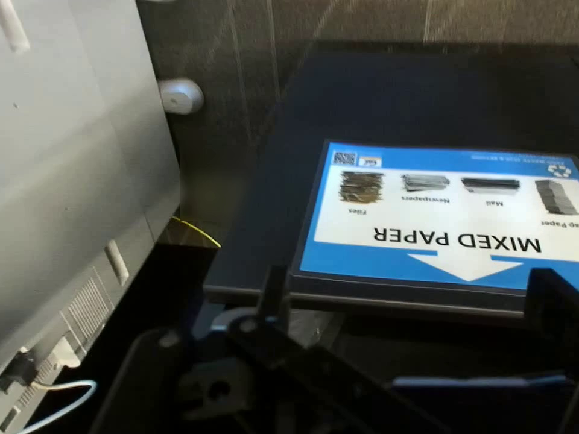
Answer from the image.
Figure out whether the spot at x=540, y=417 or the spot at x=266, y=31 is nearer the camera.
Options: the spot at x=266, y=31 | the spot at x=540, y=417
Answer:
the spot at x=540, y=417
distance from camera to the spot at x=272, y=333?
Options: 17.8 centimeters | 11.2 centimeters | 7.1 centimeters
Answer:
11.2 centimeters
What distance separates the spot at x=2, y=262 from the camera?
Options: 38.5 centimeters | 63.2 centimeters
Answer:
63.2 centimeters
